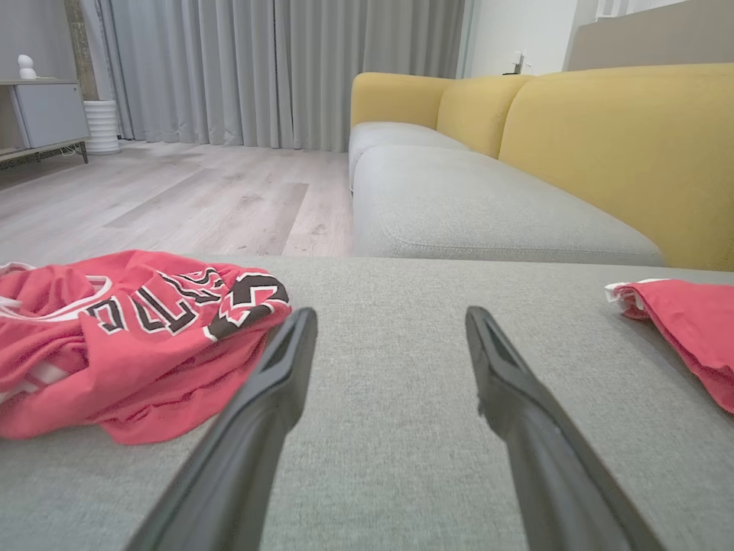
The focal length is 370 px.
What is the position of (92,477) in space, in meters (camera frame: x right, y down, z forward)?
(-0.137, 0.101, 0.185)

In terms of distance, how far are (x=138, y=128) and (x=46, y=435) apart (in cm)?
401.0

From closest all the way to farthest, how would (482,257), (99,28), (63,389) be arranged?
1. (63,389)
2. (482,257)
3. (99,28)

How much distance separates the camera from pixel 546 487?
0.057m

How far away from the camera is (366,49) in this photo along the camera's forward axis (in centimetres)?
334.0

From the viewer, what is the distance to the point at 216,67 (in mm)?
3326

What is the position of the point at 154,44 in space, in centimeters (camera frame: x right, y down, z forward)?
(-176.4, -193.0, 322.2)

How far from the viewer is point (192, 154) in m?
3.045

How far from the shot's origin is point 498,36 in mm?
2449

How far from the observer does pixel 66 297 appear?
272 millimetres

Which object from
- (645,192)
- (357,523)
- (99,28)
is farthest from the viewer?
(99,28)

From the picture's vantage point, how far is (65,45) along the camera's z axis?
8.739 ft

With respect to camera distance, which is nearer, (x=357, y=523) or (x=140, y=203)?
(x=357, y=523)

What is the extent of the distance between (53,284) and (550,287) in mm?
429

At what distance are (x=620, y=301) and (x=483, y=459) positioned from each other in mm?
214

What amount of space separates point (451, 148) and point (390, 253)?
1170mm

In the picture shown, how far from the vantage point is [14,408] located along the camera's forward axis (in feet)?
0.641

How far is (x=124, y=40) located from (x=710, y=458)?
425.1 cm

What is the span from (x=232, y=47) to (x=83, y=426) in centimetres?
379.5

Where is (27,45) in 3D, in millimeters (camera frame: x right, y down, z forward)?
(-2126, -1444, 2393)

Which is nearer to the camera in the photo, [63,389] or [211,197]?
[63,389]

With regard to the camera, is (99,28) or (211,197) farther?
(99,28)

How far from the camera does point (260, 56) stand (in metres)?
3.311
